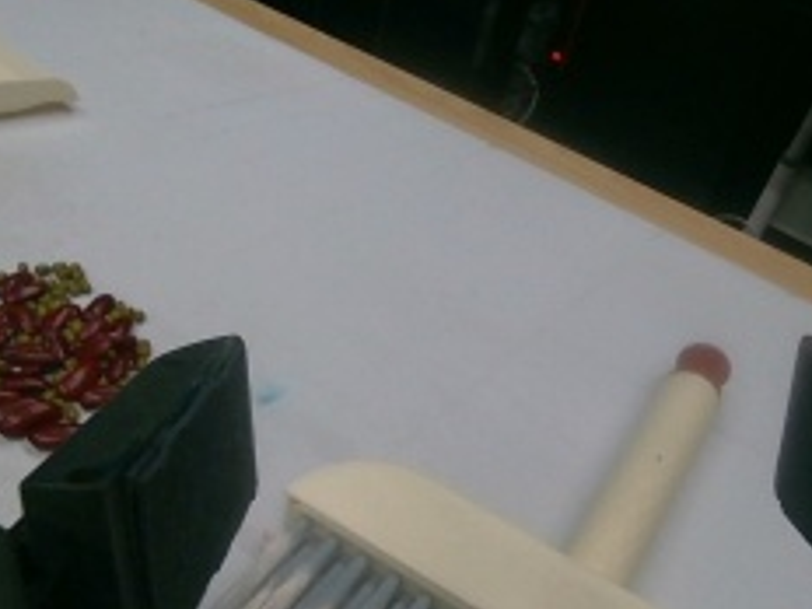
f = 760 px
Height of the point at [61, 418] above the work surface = 0.0 cm.
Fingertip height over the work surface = 11.1 cm.
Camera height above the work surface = 18.2 cm.
